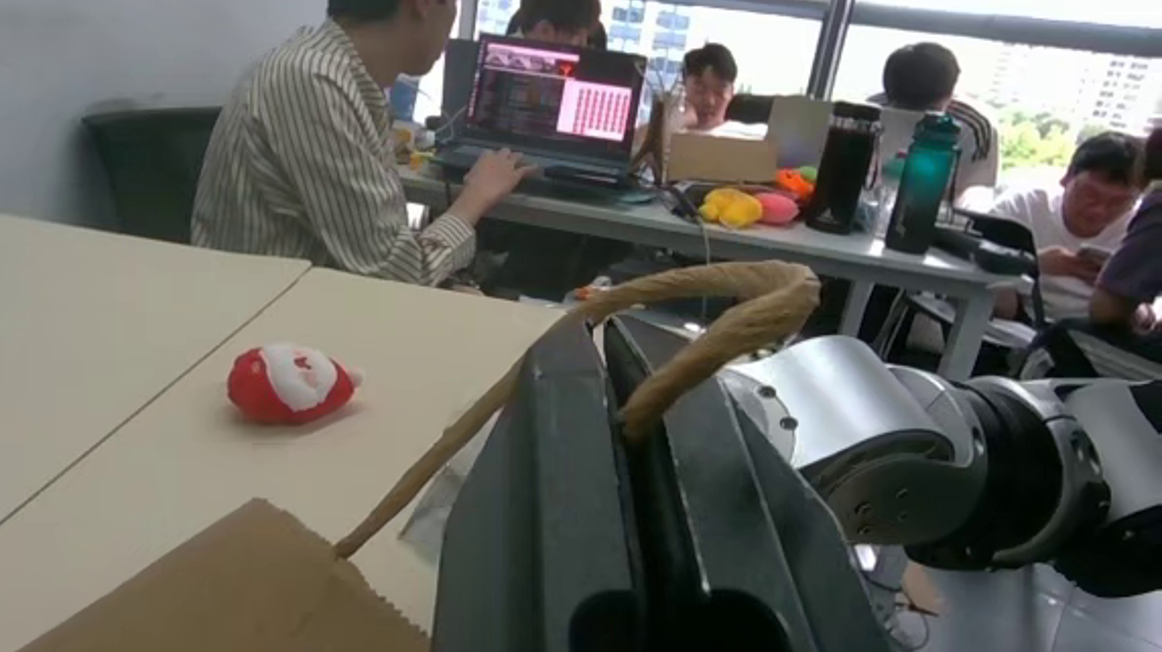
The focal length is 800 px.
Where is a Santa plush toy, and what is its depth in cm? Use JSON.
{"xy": [279, 382], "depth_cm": 49.7}
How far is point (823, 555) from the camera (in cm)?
6.3
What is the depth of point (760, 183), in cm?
133.2
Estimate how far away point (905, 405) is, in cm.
25.4
